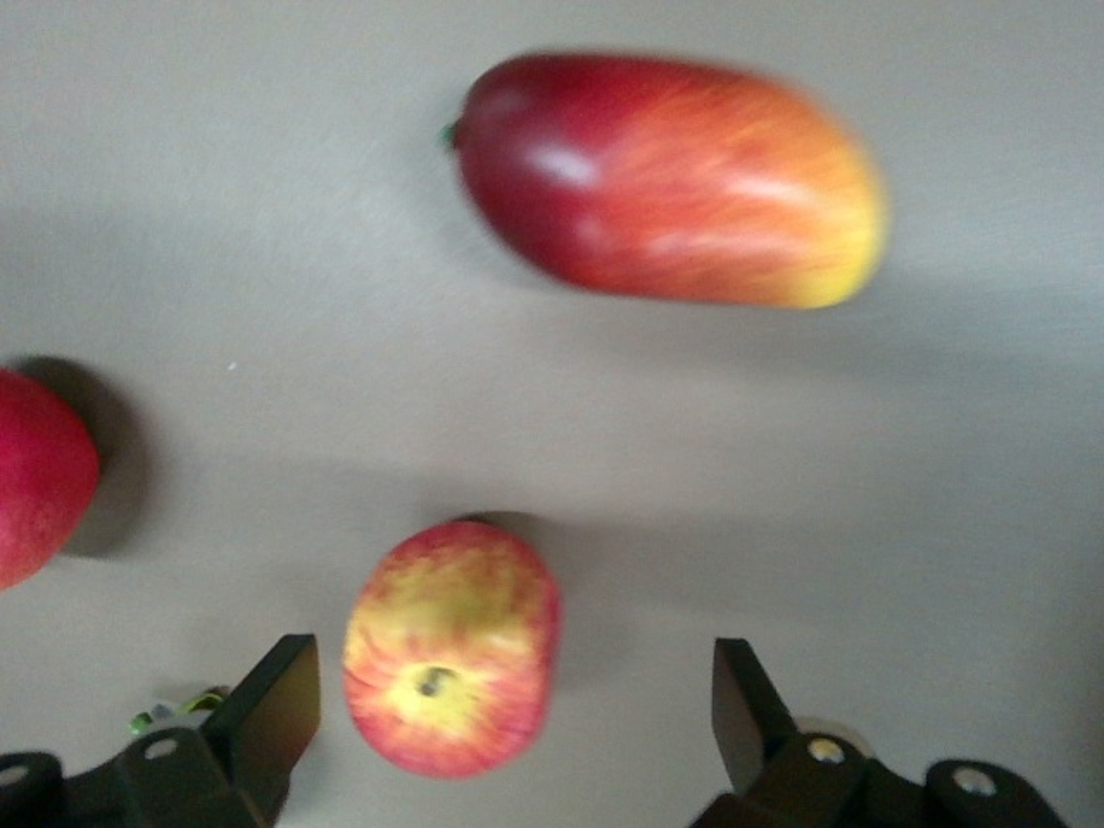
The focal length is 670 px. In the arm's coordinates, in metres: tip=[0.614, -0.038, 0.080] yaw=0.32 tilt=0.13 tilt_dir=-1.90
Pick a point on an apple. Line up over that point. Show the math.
Apple: pixel (452, 647)
Going straight down, the gripper lands at: (533, 599)
Offset right in the image ≈ -0.022 m
Offset up in the image ≈ -0.007 m
Image right, in the arm's axes = (cos(yaw), sin(yaw)) = (cos(0.32), sin(0.32)) = (0.949, 0.315)
Image up, in the arm's axes = (-sin(yaw), cos(yaw)) = (-0.315, 0.949)
Move = offset right × image right + offset up × image up = -0.022 × (0.949, 0.315) + (-0.007) × (-0.315, 0.949) = (-0.019, -0.014) m
Goal = tip + move = (0.614, -0.038) + (-0.019, -0.014) = (0.595, -0.052) m
Length of the move = √((-0.019)² + (-0.014)²) = 0.024 m
Lined up already (within 0.02 m)? 0.024 ≥ 0.02, so no
